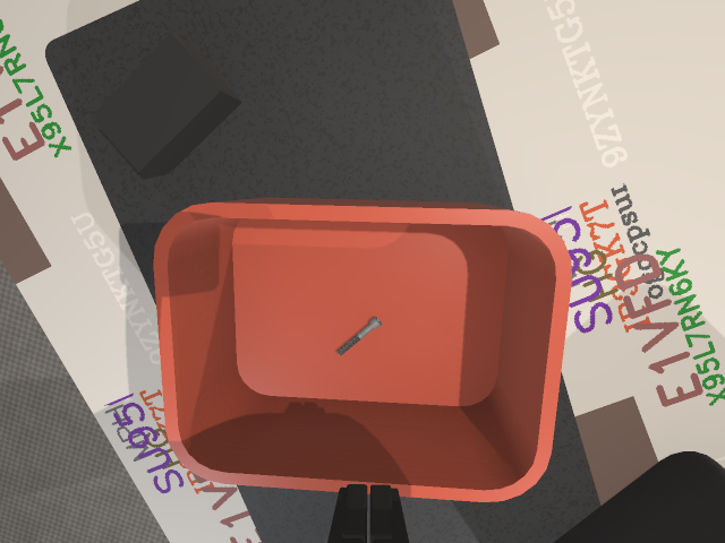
Estimate depth: the bolt @ column 360, row 335. I need it in cm. Reply in plain English.
Approximately 24.2 cm.

Estimate depth: the bin @ column 399, row 386. I need it in cm. Reply in plain English.
Approximately 25.2 cm.

Estimate depth: the surface at column 613, row 324. I need it in cm. Reply in plain English.
Approximately 23.9 cm.

Estimate depth: the surface at column 121, row 39. I need it in cm. Reply in plain English.
Approximately 22.9 cm.

Estimate depth: the surface at column 220, row 376. I need it in cm. Reply in plain English.
Approximately 23.2 cm.

